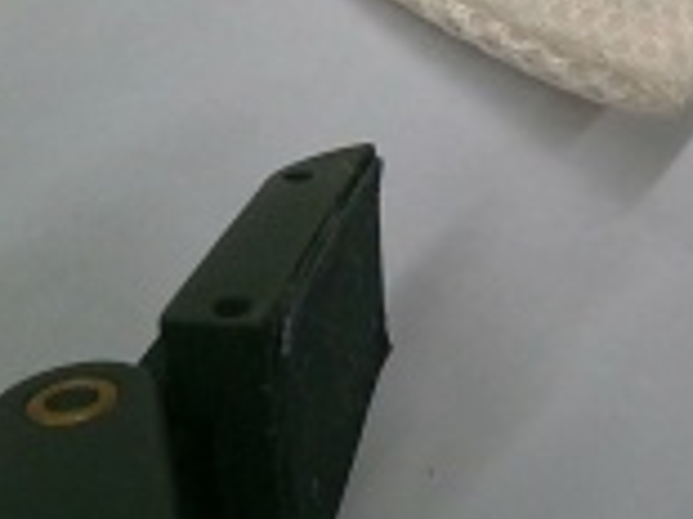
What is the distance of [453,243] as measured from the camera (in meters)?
0.140

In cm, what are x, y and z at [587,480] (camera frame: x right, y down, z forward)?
(3.3, 3.1, 13.2)

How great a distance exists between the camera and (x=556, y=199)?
14.4 centimetres

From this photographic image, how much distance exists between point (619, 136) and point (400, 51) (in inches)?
1.44

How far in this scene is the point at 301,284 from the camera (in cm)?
7.6

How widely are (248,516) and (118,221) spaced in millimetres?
70

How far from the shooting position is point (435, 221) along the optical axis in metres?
0.141

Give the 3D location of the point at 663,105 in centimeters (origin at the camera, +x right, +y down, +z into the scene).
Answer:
(4.7, -2.3, 13.7)

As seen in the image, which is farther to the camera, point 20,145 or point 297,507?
point 20,145

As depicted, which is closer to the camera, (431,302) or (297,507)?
(297,507)

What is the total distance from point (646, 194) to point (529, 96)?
24mm

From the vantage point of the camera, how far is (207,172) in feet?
0.459

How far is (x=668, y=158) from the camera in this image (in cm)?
14.8

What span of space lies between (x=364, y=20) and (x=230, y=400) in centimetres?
9.0

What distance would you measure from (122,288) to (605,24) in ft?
0.249

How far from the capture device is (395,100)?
14.6cm

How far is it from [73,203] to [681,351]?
87 millimetres

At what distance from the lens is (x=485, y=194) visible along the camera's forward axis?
143 millimetres

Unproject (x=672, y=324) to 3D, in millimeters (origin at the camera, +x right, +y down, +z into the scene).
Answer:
(49, 10, 140)

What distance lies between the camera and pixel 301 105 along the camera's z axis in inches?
5.67
